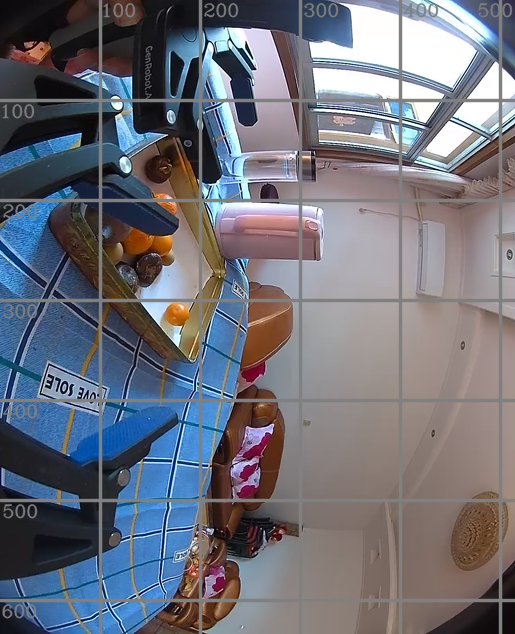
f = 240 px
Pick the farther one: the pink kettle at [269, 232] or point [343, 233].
Point [343, 233]
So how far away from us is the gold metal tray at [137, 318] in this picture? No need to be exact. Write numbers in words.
Twenty-six centimetres
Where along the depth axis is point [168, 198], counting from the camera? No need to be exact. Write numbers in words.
Twenty-six centimetres
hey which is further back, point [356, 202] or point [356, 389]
Point [356, 389]
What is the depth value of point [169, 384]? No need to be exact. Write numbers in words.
Thirty-seven centimetres
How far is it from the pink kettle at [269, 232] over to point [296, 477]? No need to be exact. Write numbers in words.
Three hundred fifty-five centimetres
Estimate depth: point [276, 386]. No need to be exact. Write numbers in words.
Two hundred seventy-seven centimetres
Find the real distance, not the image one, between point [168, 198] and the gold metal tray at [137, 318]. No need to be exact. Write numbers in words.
Fifteen centimetres
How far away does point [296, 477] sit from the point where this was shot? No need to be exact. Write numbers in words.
Two hundred ninety-two centimetres
